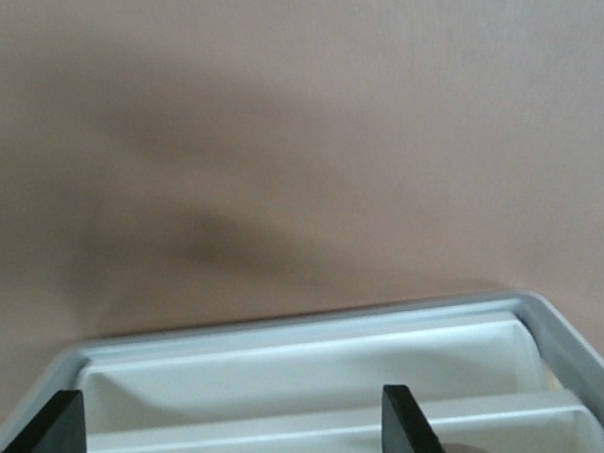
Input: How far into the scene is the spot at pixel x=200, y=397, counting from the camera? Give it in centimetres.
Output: 30.1 centimetres
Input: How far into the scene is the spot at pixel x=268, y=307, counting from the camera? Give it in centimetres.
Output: 30.8 centimetres
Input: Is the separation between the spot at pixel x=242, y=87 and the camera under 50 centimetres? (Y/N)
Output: Y
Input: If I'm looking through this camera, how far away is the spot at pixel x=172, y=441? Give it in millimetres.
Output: 231 millimetres
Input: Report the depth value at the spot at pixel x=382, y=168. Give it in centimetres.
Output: 27.4 centimetres
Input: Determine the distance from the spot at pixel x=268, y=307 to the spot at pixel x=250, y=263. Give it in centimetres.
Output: 3.1 centimetres
